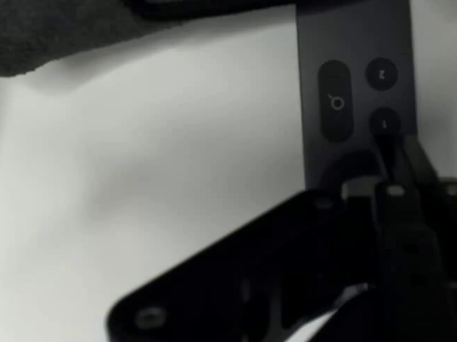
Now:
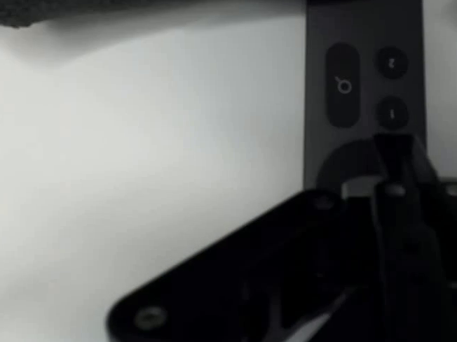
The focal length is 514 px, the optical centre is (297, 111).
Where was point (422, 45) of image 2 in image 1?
[408, 38]
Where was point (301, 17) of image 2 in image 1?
[291, 24]
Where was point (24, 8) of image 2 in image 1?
[28, 63]
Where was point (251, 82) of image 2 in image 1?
[247, 91]
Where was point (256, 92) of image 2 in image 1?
[253, 100]
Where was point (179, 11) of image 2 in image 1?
[174, 30]
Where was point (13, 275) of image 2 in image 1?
[60, 280]
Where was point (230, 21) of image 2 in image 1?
[222, 34]
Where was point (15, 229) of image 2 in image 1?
[55, 241]
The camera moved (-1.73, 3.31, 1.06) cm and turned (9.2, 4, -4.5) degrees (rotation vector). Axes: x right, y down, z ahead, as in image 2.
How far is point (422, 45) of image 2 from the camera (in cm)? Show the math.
Match in image 1: (408, 38)
Lens distortion: small
Corrected for the turn = (408, 38) rotated by (-9.2, -4, 4.5) degrees = (372, 129)
Disparity in y = 129 − 45 = 84 px
Pixels from centre = 129 − 111 = 18 px
Depth = (focal length × move down − pixels from centre × move ahead) ÷ disparity = (514 × 3.31 − 18 × 1.06) ÷ 84 = (1701.34 − 19.08) ÷ 84 = 1682.26 ÷ 84 = 20.0 cm
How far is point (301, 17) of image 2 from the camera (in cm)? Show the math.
Match in image 1: (291, 24)
Lens distortion: small
Corrected for the turn = (291, 24) rotated by (-9.2, -4, 4.5) degrees = (259, 106)
Disparity in y = 106 − 17 = 89 px
Pixels from centre = 106 − 111 = -5 px
Depth = (focal length × move down − pixels from centre × move ahead) ÷ disparity = (514 × 3.31 − (-5) × 1.06) ÷ 89 = (1701.34 − (-5.3)) ÷ 89 = 1706.64 ÷ 89 = 19.2 cm
